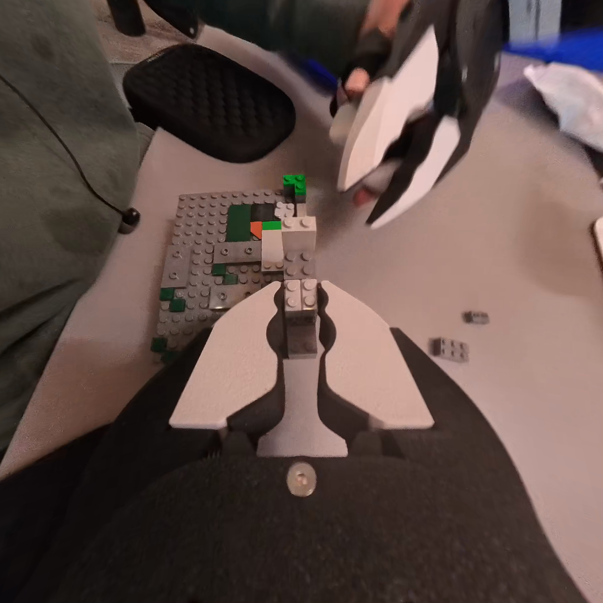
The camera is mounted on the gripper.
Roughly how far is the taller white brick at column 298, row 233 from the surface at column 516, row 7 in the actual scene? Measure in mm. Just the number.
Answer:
197
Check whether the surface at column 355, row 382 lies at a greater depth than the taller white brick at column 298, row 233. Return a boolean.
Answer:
false
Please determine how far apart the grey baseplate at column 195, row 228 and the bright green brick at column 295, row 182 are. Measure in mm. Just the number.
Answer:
79
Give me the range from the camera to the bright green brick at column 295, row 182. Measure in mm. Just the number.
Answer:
182
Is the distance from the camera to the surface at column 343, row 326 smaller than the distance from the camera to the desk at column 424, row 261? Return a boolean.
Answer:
true
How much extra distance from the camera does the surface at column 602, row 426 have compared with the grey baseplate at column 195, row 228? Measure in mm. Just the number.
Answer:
30
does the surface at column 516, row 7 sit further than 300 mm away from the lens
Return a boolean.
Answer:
false
